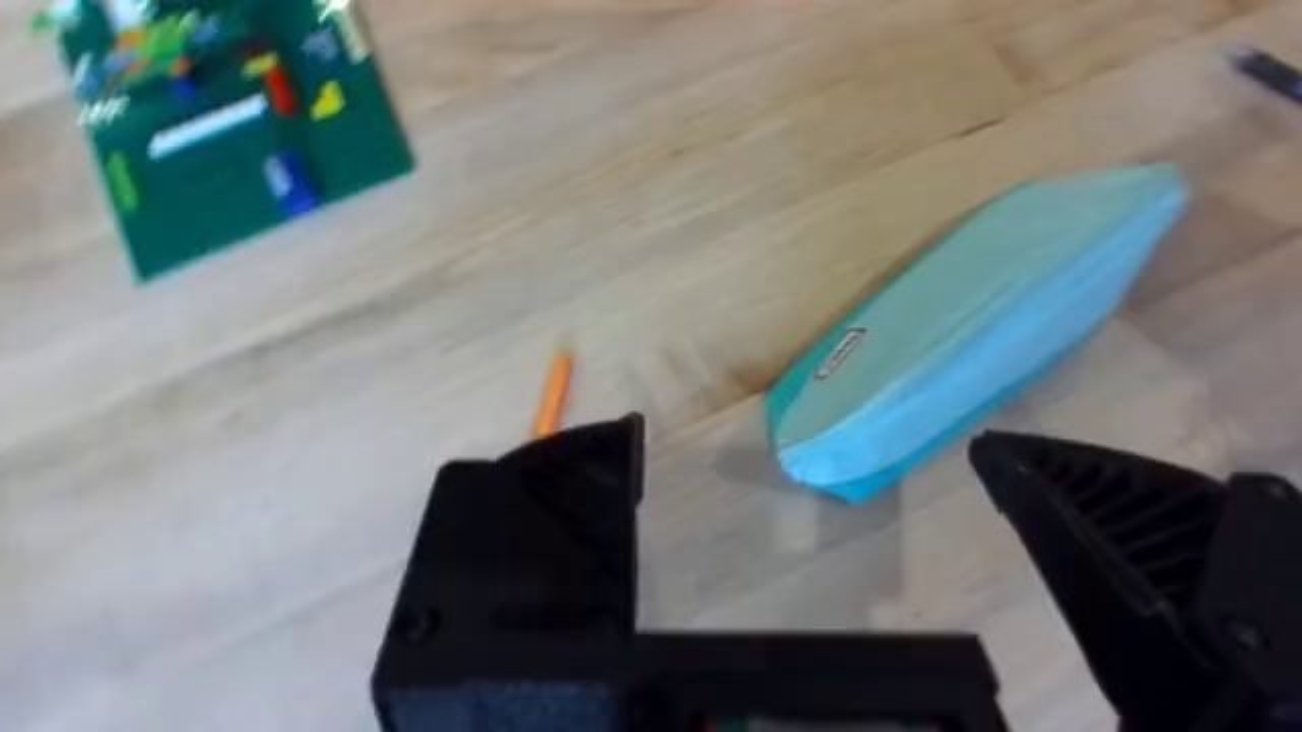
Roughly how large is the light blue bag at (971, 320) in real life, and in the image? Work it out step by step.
Actual span ≈ 22.9 cm
Opposite edges: (786, 471), (1164, 165)
Span in the image = √((1164 - 786)² + (471 - 165)²) = 486 px
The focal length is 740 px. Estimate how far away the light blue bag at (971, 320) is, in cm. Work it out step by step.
Distance = focal length × actual span / span in the image = 740 × 22.9 / 486 = 34.9 cm
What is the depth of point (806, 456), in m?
0.36
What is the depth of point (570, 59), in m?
0.44
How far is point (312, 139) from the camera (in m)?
0.42
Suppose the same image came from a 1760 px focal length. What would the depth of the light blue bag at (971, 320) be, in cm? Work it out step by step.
Distance = focal length × actual span / span in the image = 1760 × 22.9 / 486 = 82.9 cm
